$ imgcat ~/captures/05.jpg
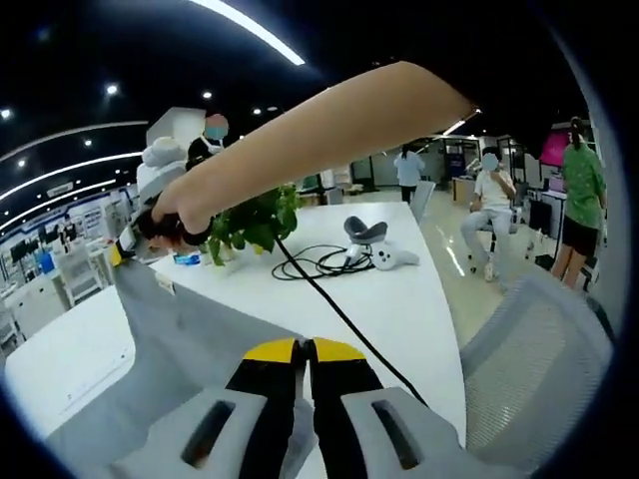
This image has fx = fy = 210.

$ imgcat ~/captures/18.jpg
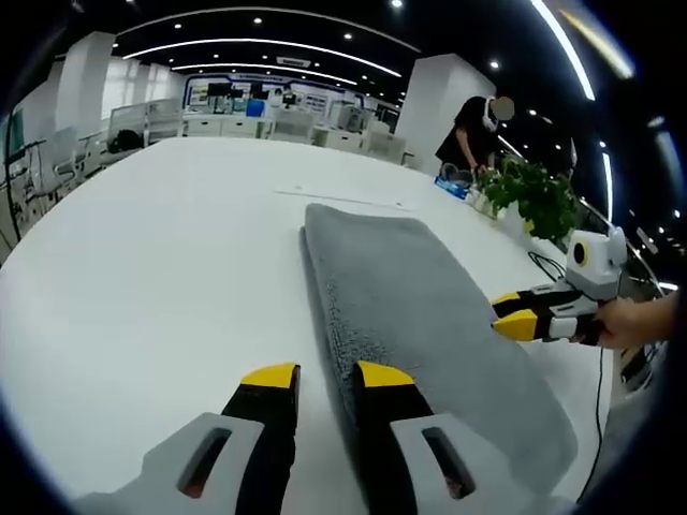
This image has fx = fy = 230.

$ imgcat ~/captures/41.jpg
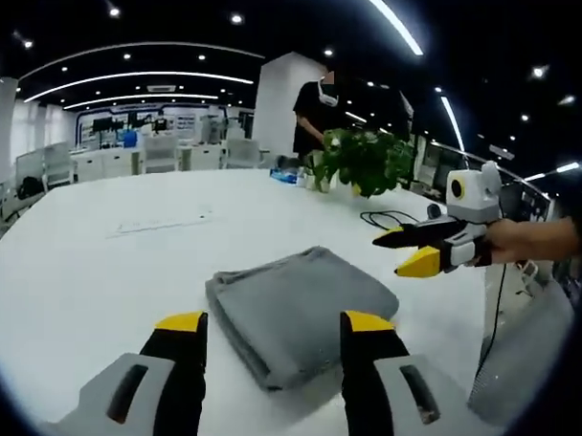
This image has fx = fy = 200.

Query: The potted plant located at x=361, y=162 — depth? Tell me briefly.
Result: Around 637 mm.
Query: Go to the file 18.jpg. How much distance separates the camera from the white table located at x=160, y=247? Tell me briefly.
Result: Approximately 173 mm.
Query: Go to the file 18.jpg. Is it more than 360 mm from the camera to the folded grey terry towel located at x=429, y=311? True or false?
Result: False
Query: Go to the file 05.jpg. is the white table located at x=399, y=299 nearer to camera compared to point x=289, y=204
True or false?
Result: True
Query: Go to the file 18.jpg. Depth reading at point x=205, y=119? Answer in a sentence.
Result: It's roughly 1833 mm from the lens.
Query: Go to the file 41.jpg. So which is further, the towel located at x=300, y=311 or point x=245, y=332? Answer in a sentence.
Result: I think the towel located at x=300, y=311.
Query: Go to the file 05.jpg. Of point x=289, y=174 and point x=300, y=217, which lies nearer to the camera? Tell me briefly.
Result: point x=289, y=174
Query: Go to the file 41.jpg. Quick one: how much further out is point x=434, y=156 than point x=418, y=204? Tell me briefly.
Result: Estimated 3512 mm.
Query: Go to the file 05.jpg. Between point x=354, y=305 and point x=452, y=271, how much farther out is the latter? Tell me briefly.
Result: by 1682 mm
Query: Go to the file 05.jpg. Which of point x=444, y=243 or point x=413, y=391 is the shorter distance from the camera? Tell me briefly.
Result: Looks like point x=413, y=391.
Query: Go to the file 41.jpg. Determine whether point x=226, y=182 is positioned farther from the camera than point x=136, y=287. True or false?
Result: True
